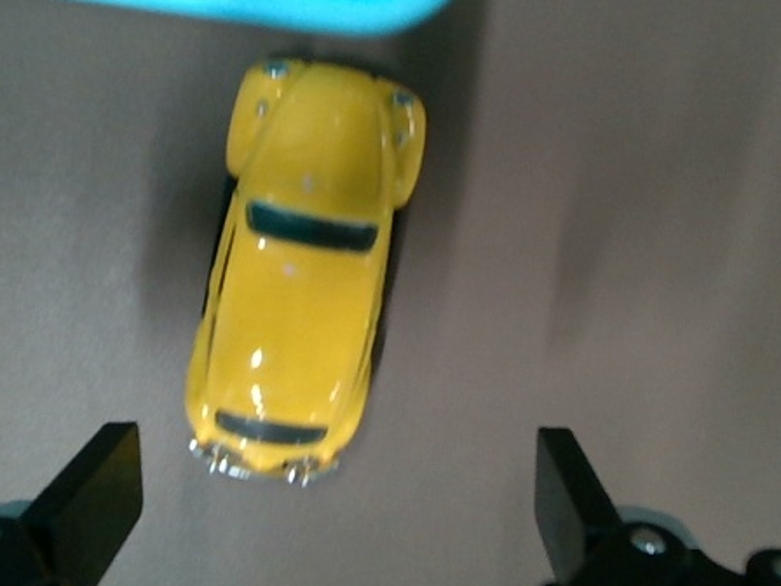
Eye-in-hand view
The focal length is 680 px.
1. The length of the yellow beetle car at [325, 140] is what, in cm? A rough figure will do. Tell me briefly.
Taking its longest dimension, the yellow beetle car at [325, 140] measures about 10cm.
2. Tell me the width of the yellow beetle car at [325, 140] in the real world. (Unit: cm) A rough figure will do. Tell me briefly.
The span of the yellow beetle car at [325, 140] from edge to edge is 4cm.
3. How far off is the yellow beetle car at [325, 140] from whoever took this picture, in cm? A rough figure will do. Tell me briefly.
The yellow beetle car at [325, 140] has a depth from the camera of 15cm.
